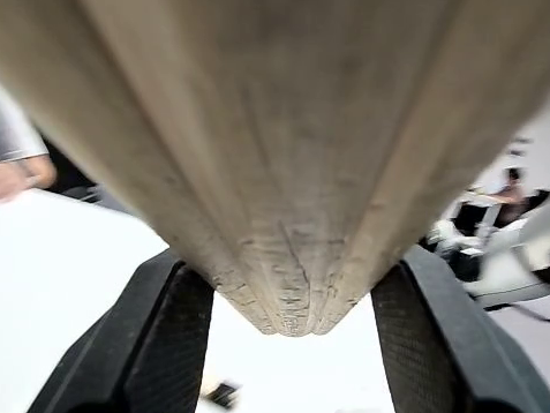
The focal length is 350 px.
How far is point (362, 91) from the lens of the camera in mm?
36

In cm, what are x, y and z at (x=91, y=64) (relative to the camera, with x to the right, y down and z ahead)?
(-1.8, -1.4, 3.6)

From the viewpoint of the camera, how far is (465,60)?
1.35 inches

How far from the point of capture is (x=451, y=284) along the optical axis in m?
0.07

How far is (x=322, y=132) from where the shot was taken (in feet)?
0.13

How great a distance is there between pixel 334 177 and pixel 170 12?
2.5cm

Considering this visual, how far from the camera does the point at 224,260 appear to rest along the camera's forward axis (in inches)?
2.63

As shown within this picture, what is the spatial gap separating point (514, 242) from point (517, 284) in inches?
1.62

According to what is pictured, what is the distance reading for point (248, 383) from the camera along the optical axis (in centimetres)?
35.7

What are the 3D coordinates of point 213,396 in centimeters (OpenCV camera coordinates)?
(-5.8, 18.0, 32.5)

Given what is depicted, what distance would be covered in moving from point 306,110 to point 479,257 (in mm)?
415

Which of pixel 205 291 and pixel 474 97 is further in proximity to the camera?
pixel 205 291

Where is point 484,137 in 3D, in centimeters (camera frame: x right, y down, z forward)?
(2.5, -0.8, 4.2)

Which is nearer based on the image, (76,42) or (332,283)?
(76,42)

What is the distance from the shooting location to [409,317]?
0.07 metres

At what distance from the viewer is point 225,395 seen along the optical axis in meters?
0.33

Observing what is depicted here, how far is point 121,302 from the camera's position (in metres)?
0.06

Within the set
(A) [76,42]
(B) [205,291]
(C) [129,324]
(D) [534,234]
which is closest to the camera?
(A) [76,42]

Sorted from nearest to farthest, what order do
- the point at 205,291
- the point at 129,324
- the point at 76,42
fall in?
the point at 76,42, the point at 129,324, the point at 205,291

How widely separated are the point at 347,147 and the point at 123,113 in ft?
0.09

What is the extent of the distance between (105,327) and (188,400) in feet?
0.08

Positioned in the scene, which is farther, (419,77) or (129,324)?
(129,324)
